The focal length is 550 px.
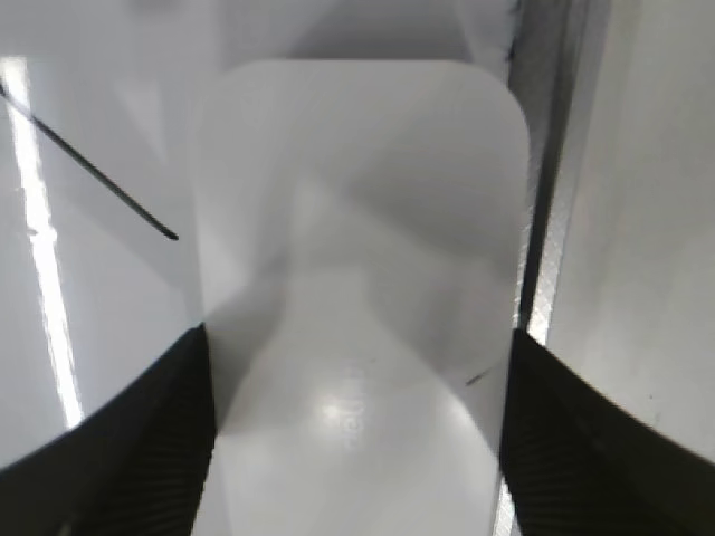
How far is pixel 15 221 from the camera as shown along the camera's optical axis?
0.455ft

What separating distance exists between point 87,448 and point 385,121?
70 mm

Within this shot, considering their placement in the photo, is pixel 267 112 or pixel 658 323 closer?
pixel 267 112

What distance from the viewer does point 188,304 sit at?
146 mm

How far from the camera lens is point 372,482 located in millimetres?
119

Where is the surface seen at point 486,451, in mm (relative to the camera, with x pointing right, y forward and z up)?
(26, 115, -43)

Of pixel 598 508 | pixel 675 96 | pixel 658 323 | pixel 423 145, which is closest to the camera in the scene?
pixel 598 508

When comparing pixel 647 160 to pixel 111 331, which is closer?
pixel 647 160

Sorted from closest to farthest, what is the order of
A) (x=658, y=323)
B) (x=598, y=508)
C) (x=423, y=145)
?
(x=598, y=508)
(x=423, y=145)
(x=658, y=323)

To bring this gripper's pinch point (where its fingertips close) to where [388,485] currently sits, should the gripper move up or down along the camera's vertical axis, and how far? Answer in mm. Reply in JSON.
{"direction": "down", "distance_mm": 26}

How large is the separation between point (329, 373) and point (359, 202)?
0.036m

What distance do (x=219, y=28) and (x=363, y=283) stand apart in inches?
2.46

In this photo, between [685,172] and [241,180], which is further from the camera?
[685,172]

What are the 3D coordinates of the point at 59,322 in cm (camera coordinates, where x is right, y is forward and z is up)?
(-8.2, 15.0, -2.0)

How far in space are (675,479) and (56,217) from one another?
139 mm

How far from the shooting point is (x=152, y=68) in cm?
12.1

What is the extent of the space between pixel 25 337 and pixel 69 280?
25mm

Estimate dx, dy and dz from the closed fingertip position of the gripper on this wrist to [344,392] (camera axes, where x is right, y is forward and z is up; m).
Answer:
(-0.002, -0.008, -0.004)

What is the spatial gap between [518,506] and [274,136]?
0.082m

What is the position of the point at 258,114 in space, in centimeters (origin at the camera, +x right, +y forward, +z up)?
(-1.9, 10.2, 2.5)

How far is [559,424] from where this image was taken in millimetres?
83

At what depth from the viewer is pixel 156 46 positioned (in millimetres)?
119

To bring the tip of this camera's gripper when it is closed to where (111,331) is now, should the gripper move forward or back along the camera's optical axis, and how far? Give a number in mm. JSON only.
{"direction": "forward", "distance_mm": 29}

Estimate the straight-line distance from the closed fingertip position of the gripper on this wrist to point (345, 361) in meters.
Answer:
0.011

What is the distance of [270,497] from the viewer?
4.77 inches

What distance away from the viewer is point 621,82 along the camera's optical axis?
121 mm

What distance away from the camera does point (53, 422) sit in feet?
0.543
